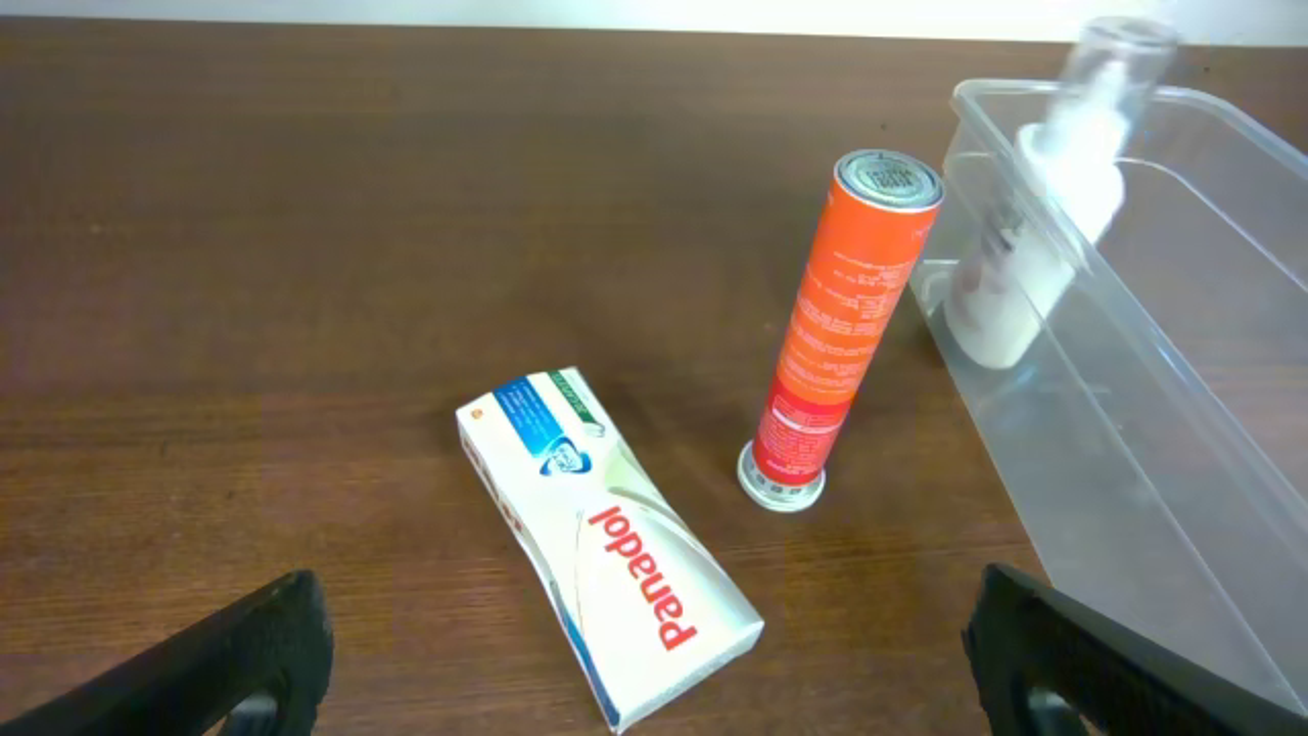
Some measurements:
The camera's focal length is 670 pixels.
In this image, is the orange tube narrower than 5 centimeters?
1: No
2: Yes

2

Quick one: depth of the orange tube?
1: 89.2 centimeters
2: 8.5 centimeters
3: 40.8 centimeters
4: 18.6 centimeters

4

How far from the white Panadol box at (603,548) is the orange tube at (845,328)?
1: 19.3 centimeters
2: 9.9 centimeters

2

